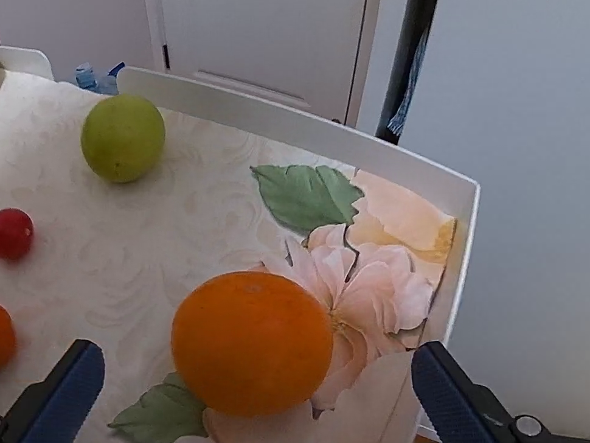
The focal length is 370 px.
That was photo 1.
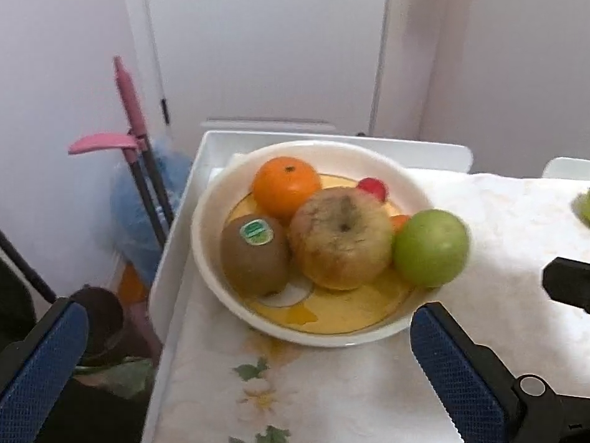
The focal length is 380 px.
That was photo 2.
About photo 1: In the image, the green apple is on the left.
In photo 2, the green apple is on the right.
